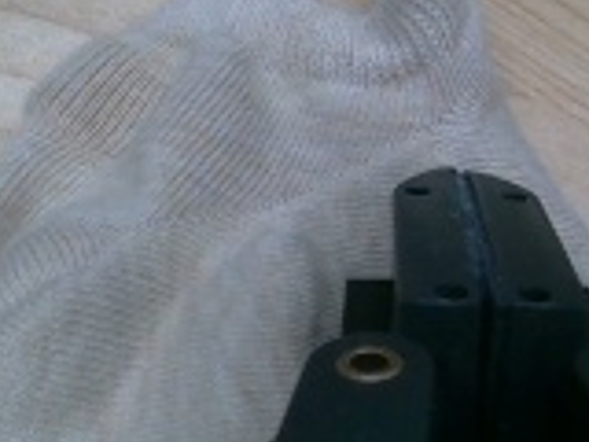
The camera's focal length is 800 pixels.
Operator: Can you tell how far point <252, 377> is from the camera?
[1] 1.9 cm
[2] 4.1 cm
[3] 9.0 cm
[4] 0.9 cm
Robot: [3]
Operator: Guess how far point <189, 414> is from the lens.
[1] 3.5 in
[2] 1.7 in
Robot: [1]
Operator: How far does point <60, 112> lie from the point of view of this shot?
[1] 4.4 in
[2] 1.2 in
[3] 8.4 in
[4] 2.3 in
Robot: [1]
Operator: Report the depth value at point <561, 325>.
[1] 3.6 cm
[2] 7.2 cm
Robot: [2]
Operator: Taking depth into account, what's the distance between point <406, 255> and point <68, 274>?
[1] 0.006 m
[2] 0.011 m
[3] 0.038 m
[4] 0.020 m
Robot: [3]
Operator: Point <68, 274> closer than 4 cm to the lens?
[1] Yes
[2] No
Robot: [2]
